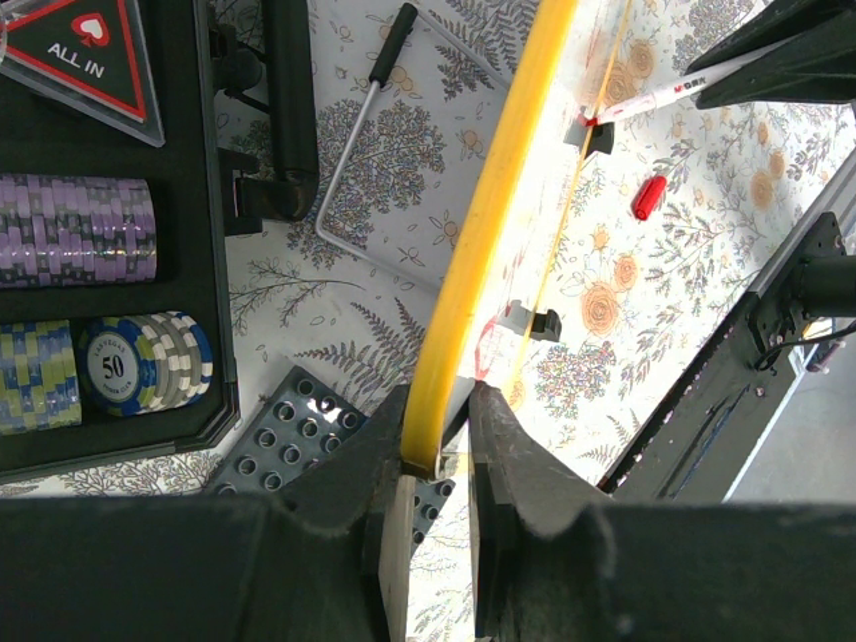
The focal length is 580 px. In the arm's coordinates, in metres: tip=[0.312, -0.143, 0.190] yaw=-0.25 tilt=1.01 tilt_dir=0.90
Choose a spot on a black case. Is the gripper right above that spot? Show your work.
Black case: pixel (2, 130)
Going straight down, the gripper lands at: (262, 365)
Error right in the picture ≈ -0.104 m
Error up in the picture ≈ 0.088 m
Picture right, in the arm's axes = (cos(yaw), sin(yaw)) = (cos(-0.25), sin(-0.25)) = (0.969, -0.247)
Picture up, in the arm's axes = (-sin(yaw), cos(yaw)) = (0.247, 0.969)
Move = error right · picture right + error up · picture up = -0.104 · (0.969, -0.247) + 0.088 · (0.247, 0.969) = (-0.079, 0.111) m
Goal = tip + move = (0.312, -0.143) + (-0.079, 0.111) = (0.233, -0.032) m
Length of the move = √((-0.079)² + 0.111²) = 0.136 m
Lined up (within 0.02 m)? 0.136 ≥ 0.02, so no
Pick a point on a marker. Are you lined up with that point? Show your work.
Marker: pixel (692, 83)
Going straight down, the gripper lands at: (262, 365)
Error right in the picture ≈ 0.168 m
Error up in the picture ≈ 0.140 m
Picture right, in the arm's axes = (cos(yaw), sin(yaw)) = (cos(-0.25), sin(-0.25)) = (0.969, -0.247)
Picture up, in the arm's axes = (-sin(yaw), cos(yaw)) = (0.247, 0.969)
Move = error right · picture right + error up · picture up = 0.168 · (0.969, -0.247) + 0.140 · (0.247, 0.969) = (0.197, 0.094) m
Goal = tip + move = (0.312, -0.143) + (0.197, 0.094) = (0.509, -0.049) m
Length of the move = √(0.197² + 0.094²) = 0.218 m
Lined up (within 0.02 m)? 0.218 ≥ 0.02, so no
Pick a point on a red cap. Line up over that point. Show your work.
Red cap: pixel (652, 190)
Going straight down, the gripper lands at: (262, 365)
Error right in the picture ≈ 0.304 m
Error up in the picture ≈ 0.133 m
Picture right, in the arm's axes = (cos(yaw), sin(yaw)) = (cos(-0.25), sin(-0.25)) = (0.969, -0.247)
Picture up, in the arm's axes = (-sin(yaw), cos(yaw)) = (0.247, 0.969)
Move = error right · picture right + error up · picture up = 0.304 · (0.969, -0.247) + 0.133 · (0.247, 0.969) = (0.327, 0.054) m
Goal = tip + move = (0.312, -0.143) + (0.327, 0.054) = (0.639, -0.089) m
Length of the move = √(0.327² + 0.054²) = 0.331 m
Already lined up (within 0.02 m)? 0.331 ≥ 0.02, so no
